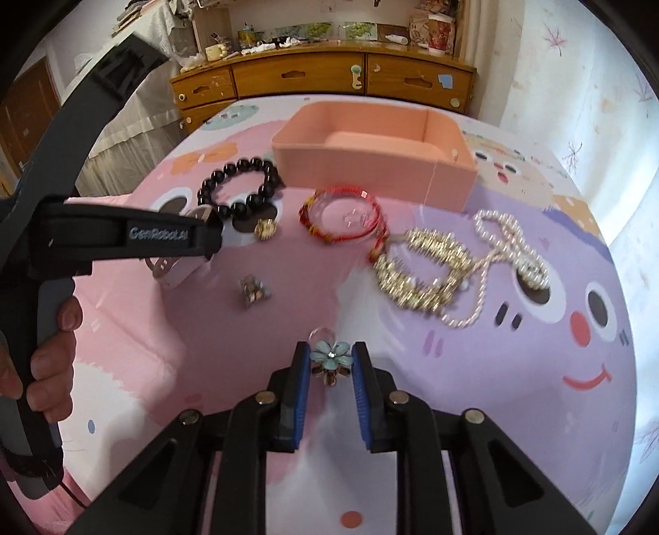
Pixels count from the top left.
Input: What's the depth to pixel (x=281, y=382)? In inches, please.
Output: Looks like 3.4 in.
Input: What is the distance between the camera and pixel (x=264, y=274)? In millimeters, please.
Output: It's about 175 mm away.
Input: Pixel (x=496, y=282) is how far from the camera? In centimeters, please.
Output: Looks like 16.2 cm.
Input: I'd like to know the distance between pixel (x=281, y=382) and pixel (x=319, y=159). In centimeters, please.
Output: Just about 17.3 cm.
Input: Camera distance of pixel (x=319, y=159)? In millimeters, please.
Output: Estimated at 190 mm.
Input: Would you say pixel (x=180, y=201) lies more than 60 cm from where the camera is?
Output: No
